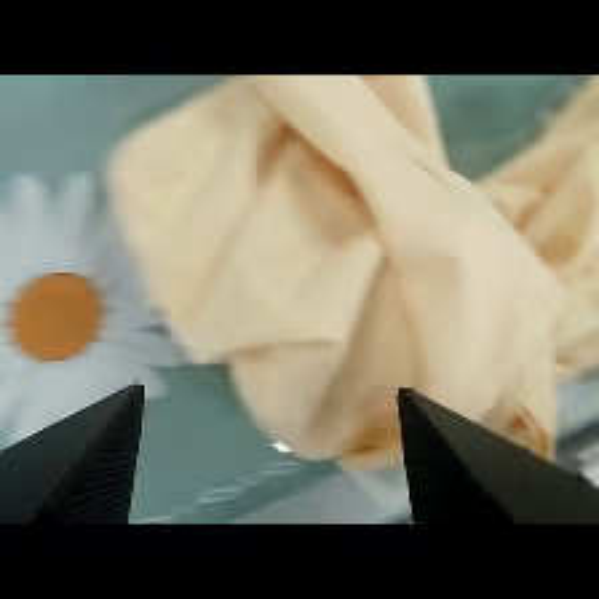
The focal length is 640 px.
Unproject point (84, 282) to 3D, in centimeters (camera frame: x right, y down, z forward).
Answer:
(-8.1, -1.2, 26.7)

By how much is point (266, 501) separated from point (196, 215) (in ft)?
0.500

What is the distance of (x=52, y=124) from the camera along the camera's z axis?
0.827ft

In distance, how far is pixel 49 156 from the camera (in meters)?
0.253

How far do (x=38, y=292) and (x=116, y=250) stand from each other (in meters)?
0.036

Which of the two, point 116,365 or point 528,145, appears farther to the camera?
point 528,145

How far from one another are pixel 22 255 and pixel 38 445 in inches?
7.08

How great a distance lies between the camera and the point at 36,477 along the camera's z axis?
83 mm

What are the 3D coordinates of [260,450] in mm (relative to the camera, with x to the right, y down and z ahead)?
(-9, 71, 324)

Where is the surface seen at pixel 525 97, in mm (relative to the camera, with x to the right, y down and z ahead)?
(137, -118, 356)

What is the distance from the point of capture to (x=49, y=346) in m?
0.265

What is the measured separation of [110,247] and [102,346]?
43 mm

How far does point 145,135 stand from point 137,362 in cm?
9.8

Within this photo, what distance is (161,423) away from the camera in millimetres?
296

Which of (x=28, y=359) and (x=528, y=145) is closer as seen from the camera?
(x=28, y=359)

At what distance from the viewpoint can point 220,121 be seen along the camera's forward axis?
27.9 centimetres

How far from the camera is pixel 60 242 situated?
0.260 metres

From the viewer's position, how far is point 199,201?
27.9cm

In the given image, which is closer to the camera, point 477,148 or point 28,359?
point 28,359

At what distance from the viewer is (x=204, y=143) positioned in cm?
27.9

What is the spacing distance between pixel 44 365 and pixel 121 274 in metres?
0.049
